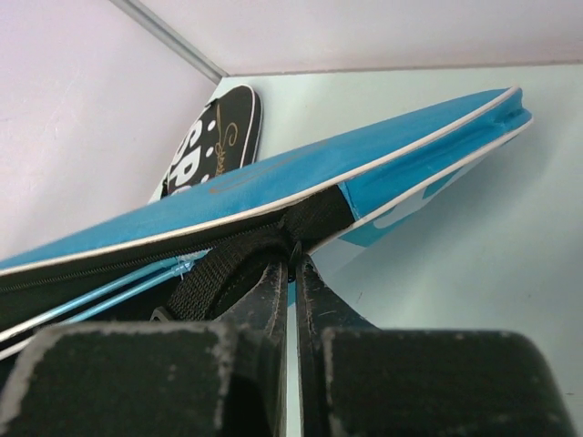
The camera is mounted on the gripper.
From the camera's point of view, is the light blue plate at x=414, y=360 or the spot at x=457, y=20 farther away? no light blue plate visible
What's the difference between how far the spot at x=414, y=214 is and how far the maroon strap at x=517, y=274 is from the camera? maroon strap not found
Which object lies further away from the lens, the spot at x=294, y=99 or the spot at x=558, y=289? the spot at x=294, y=99
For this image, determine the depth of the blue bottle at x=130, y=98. not in view
